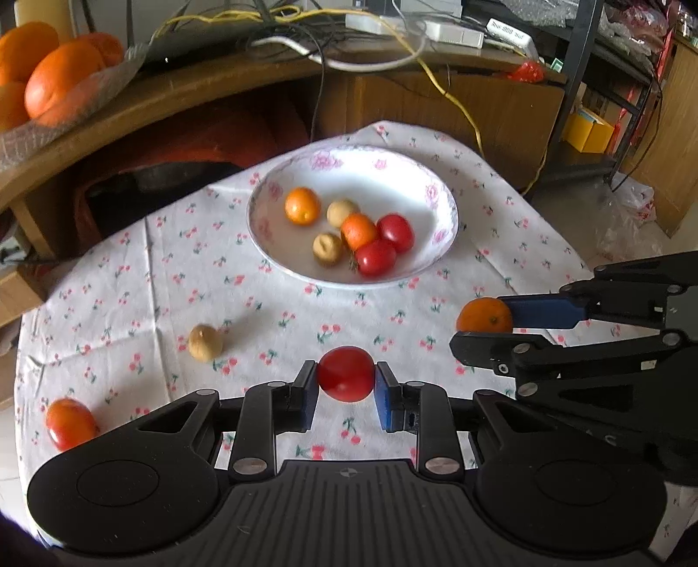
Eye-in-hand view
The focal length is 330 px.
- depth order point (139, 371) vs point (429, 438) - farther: point (139, 371)
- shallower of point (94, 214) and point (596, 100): point (94, 214)
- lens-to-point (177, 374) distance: 0.213m
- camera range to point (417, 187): 0.306m
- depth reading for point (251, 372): 0.219m
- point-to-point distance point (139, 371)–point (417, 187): 0.299m
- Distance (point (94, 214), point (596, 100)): 1.465m
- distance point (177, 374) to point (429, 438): 0.205m
